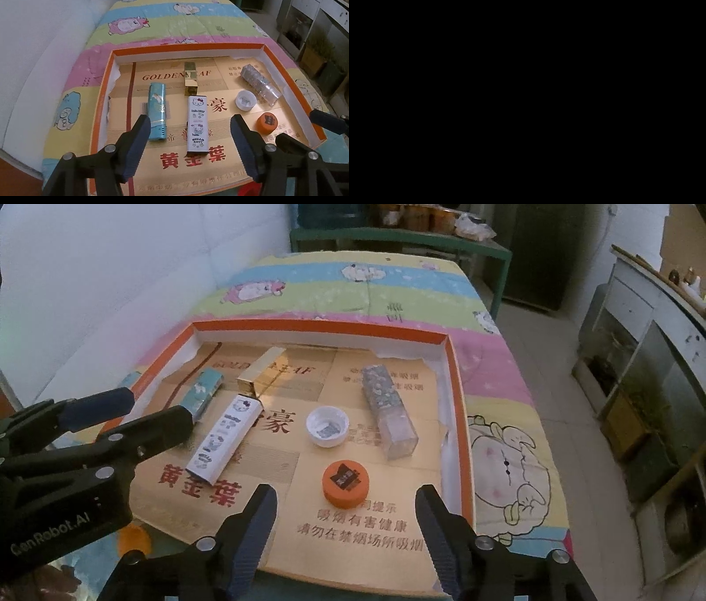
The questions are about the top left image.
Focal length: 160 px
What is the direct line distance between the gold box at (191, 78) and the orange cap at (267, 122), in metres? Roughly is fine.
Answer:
My estimate is 0.12 metres.
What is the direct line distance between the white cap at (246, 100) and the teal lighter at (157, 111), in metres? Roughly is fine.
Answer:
My estimate is 0.12 metres.
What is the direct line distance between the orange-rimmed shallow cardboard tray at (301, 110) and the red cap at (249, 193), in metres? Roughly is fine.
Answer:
My estimate is 0.16 metres.
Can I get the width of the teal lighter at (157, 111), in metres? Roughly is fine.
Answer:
I'd put it at 0.02 metres.
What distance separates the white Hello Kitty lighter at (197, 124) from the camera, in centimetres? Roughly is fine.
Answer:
Roughly 18 centimetres.
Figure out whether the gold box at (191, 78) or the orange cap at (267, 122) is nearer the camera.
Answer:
The orange cap, by the look of it.
